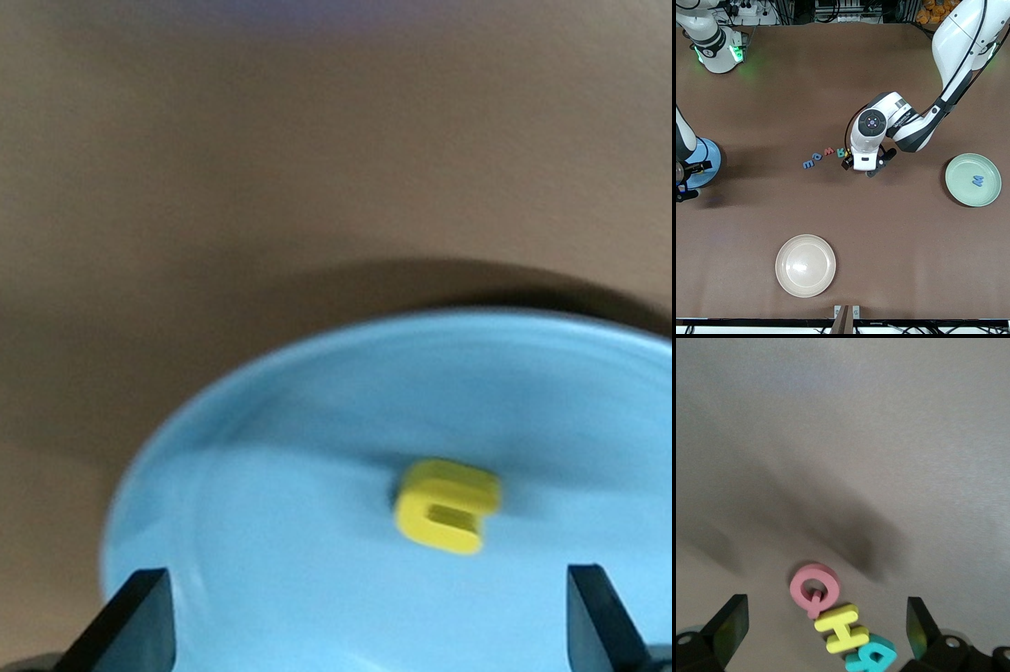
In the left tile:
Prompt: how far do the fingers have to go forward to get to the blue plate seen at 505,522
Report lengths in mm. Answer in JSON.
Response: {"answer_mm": 21}

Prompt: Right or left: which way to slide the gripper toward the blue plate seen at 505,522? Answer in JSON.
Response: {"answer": "right"}

